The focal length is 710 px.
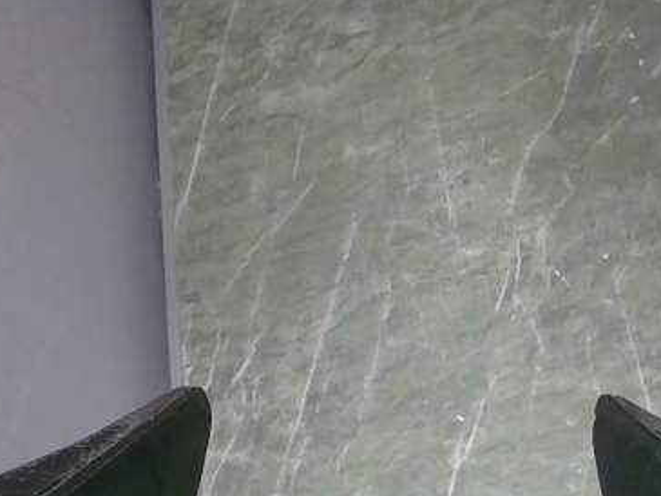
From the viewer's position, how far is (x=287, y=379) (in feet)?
1.443

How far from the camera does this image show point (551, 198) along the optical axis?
0.383 metres

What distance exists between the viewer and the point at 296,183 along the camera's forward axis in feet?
1.494

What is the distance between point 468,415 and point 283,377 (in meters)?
0.120

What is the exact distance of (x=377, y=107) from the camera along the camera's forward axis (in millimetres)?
438

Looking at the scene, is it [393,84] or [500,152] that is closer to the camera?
[500,152]

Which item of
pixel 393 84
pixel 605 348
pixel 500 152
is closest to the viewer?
pixel 605 348

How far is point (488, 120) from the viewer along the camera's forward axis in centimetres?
40.5

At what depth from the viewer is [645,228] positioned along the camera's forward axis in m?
0.358

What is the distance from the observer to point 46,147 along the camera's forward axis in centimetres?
45.7

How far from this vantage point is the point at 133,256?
50.9cm

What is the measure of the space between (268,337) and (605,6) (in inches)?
10.78

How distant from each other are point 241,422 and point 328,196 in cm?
15.3

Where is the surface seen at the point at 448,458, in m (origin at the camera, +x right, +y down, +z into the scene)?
(0.066, 0.119, 0.387)

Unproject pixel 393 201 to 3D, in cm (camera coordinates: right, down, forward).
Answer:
(3.8, -2.7, 42.4)

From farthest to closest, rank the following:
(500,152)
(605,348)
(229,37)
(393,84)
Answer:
1. (229,37)
2. (393,84)
3. (500,152)
4. (605,348)

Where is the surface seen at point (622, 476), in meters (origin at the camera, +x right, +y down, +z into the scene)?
(0.053, 0.041, 0.121)

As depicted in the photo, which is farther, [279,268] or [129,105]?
[129,105]

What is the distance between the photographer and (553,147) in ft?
1.268

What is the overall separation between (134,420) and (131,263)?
0.389 meters

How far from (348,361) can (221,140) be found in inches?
6.76

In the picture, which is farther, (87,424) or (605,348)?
(87,424)

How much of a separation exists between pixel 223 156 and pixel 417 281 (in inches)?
6.31
